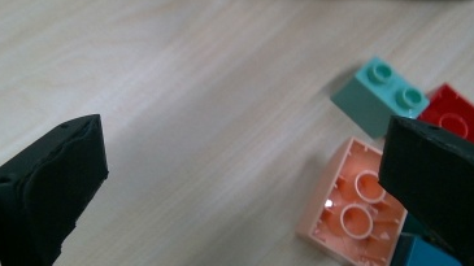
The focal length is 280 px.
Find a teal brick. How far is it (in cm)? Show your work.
Position in the image: (375, 96)
Opposite edges: (357, 123), (402, 78)
Apparent span = √((402 - 357)² + (123 - 78)²) = 64 px
Actual span ≈ 3.1 cm
Distance from the camera = focal length × actual span / apparent span = 280 × 3.1 / 64 = 13.6 cm
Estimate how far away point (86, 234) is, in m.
0.131
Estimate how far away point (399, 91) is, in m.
0.125
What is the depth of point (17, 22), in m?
0.171
